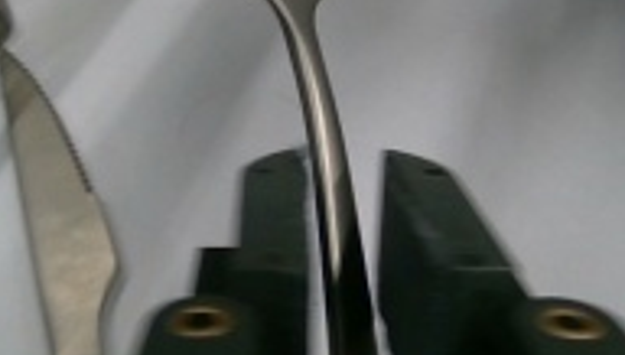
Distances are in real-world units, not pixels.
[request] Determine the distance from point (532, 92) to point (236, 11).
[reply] 4.2 inches
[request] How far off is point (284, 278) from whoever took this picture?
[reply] 2.9 inches
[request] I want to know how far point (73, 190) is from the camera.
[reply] 7.8 inches
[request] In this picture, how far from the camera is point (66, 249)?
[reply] 7.3 inches
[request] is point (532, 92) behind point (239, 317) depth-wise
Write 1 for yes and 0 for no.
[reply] 1
